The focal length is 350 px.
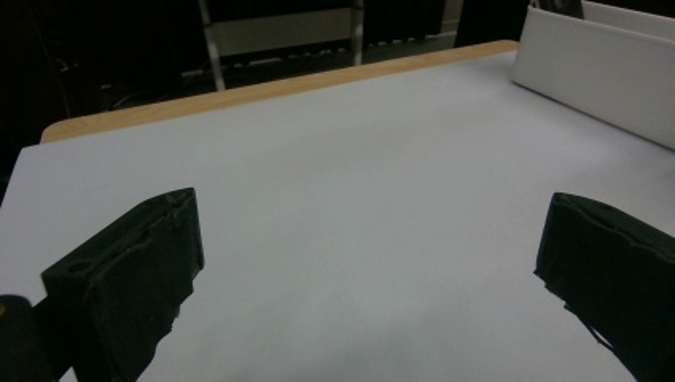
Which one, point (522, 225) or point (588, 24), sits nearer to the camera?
point (522, 225)

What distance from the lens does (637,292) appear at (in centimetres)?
6.6

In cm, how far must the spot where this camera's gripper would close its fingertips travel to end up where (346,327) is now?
11.4

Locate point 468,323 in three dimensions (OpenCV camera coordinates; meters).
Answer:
(0.078, 0.079, 0.205)

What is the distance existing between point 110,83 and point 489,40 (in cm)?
180.1

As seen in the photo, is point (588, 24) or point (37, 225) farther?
point (588, 24)

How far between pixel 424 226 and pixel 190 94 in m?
1.838

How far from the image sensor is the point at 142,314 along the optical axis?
0.221 feet

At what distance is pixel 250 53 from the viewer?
2.055 m

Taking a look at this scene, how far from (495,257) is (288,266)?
0.145 metres

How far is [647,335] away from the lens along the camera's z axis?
6.5 centimetres

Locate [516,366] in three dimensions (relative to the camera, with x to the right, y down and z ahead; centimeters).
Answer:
(9.7, 9.5, 18.6)

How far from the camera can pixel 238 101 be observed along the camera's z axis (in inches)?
18.18

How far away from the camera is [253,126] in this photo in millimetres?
379

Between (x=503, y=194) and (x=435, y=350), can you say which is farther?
(x=503, y=194)

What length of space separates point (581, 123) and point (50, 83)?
4.740 ft

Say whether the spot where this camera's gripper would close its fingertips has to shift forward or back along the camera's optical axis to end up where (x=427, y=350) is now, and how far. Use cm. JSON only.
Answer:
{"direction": "forward", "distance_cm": 7.8}

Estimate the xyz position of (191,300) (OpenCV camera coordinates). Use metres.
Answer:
(-0.091, 0.068, 0.215)

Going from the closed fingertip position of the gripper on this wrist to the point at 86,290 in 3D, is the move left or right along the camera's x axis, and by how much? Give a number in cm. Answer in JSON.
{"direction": "left", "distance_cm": 5.0}

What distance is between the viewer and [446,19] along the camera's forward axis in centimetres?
264.3

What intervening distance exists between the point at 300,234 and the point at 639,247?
211mm

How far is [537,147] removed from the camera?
0.353m

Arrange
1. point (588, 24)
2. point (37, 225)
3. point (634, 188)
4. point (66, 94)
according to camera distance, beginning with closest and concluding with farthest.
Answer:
point (37, 225), point (634, 188), point (588, 24), point (66, 94)

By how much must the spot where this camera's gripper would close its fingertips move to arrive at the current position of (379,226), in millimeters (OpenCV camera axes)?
(22, 19, 151)

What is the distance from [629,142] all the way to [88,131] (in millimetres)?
600

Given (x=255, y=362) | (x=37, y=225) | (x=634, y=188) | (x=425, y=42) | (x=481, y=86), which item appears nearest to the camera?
(x=255, y=362)

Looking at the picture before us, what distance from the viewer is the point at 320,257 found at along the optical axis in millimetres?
242
